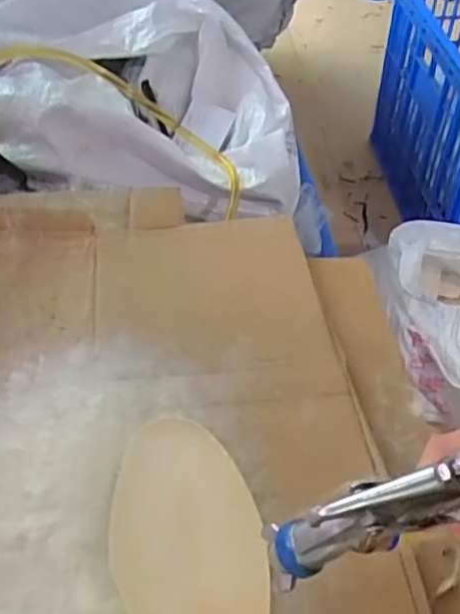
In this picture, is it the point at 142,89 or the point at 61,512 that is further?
the point at 142,89

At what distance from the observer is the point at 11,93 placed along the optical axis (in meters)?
0.74

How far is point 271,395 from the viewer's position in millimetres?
493

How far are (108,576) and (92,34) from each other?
2.131 ft

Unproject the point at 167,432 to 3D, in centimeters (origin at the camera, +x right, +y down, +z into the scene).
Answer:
(-4.4, 8.8, 45.6)

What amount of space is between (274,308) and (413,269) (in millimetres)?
720

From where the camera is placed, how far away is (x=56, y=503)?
42.7 centimetres

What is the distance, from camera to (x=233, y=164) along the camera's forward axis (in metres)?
0.78

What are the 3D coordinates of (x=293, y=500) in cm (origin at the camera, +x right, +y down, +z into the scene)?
(4.2, 12.8, 43.6)

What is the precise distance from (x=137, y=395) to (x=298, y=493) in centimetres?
13.8

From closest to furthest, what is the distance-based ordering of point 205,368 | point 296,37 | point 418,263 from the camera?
point 205,368
point 418,263
point 296,37

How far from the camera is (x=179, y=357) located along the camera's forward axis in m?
0.51

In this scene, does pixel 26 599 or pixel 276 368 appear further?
pixel 276 368

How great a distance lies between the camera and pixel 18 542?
41.3 cm

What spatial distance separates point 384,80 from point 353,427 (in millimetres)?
1447

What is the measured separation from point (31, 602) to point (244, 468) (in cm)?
15.5

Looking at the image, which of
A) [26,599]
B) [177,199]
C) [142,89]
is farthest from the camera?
[142,89]

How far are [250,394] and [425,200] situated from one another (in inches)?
47.28

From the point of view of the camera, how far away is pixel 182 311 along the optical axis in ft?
1.79

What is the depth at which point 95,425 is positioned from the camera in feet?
1.54

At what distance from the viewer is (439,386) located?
1069 mm

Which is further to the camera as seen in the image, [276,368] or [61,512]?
[276,368]

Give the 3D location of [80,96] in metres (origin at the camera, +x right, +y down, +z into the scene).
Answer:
(-0.172, -0.242, 0.733)
